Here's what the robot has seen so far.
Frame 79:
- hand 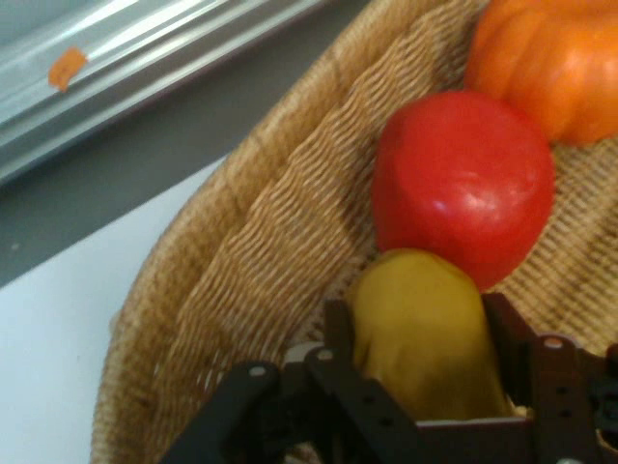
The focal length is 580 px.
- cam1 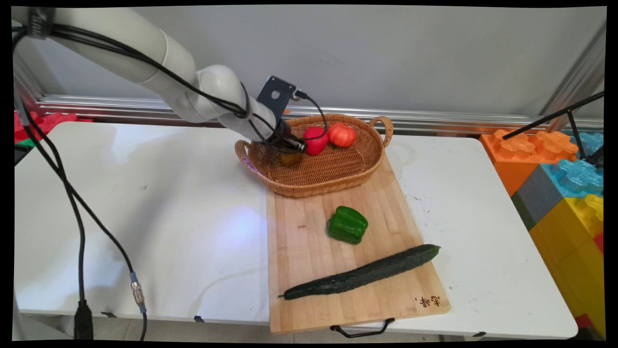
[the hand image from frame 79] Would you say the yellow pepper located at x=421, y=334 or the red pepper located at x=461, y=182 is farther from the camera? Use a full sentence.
Checking the yellow pepper located at x=421, y=334 against the red pepper located at x=461, y=182, the farther from the camera turns out to be the red pepper.
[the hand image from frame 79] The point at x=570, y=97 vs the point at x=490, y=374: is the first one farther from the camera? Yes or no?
Yes
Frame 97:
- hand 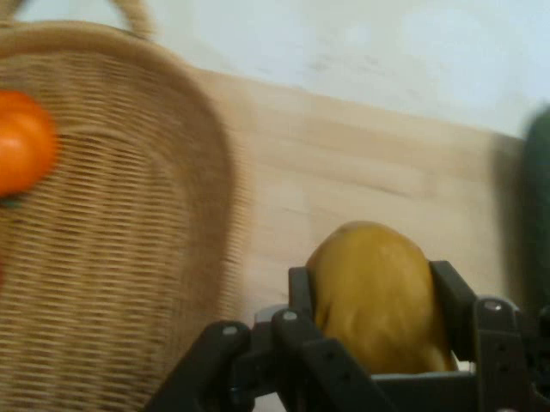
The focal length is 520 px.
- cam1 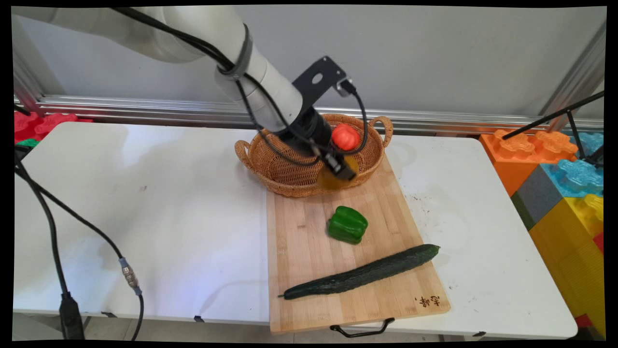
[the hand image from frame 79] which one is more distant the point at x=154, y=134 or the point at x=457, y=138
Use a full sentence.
Of the point at x=154, y=134 and the point at x=457, y=138, the one with the larger depth is the point at x=154, y=134.
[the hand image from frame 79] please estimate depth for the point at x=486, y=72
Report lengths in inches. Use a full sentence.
The point at x=486, y=72 has a depth from the camera of 9.7 in.
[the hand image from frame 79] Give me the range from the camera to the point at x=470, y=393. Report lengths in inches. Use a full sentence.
The point at x=470, y=393 appears at a camera distance of 6.0 in.
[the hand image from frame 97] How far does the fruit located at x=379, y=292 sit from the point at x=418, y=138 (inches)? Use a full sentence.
The direct distance between the point at x=418, y=138 and the fruit located at x=379, y=292 works out to 10.3 in.
